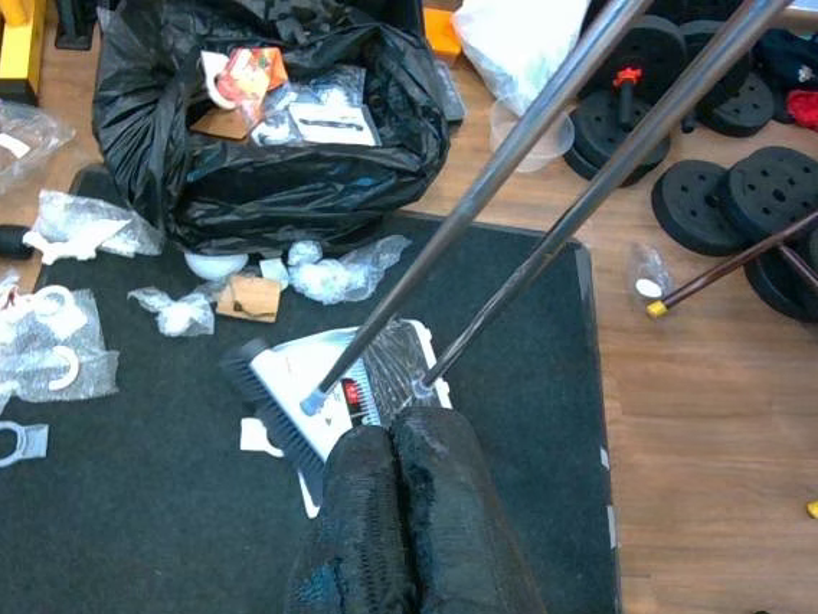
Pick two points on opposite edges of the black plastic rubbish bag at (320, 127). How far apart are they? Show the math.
Real size ≈ 49.1 cm
Endpoints: (94, 127), (447, 127)
Size in pixels = 447 − 94 = 353 px
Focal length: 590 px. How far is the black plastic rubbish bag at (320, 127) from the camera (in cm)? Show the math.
Depth = focal length × real size ÷ size in pixels = 590 × 49.1 ÷ 353 = 82.1 cm
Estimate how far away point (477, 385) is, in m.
0.925
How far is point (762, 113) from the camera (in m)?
1.227
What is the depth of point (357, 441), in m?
0.089
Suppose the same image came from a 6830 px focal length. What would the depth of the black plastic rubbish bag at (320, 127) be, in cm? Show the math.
Depth = focal length × real size ÷ size in pixels = 6830 × 49.1 ÷ 353 = 950.0 cm
